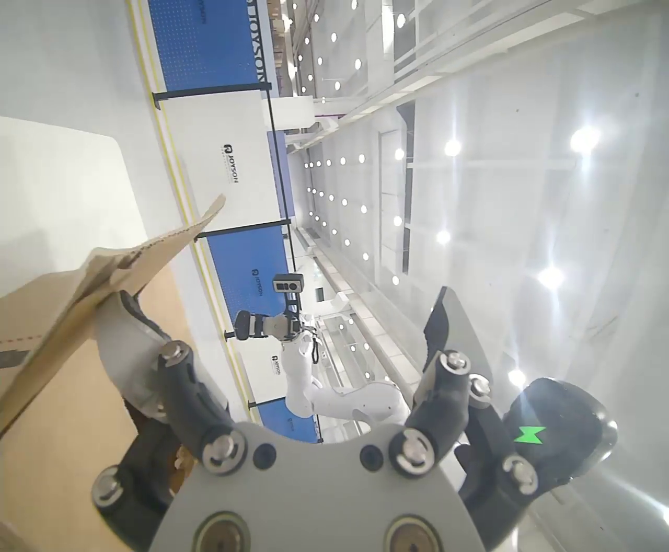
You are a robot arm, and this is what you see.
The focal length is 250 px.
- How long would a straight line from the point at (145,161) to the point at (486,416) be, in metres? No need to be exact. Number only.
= 2.55
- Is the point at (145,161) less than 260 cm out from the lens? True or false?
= true
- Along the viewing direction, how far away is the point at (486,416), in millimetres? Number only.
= 77
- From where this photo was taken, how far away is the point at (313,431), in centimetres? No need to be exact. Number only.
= 371
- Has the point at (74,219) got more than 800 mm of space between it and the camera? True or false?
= false
